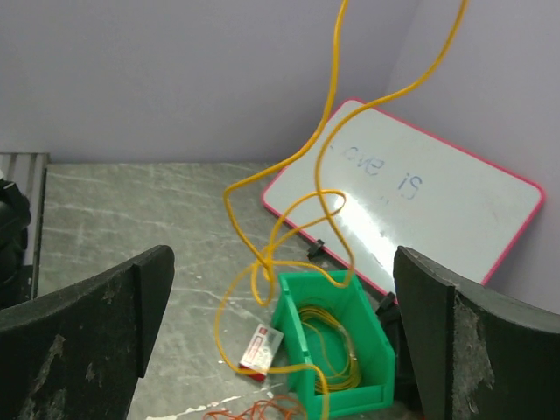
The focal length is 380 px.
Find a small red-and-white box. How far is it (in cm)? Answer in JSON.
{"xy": [266, 340], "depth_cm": 51.3}
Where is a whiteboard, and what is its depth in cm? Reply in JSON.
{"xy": [438, 203], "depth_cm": 65.5}
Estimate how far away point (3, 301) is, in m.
0.463
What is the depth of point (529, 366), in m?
0.062
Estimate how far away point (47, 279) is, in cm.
51.4
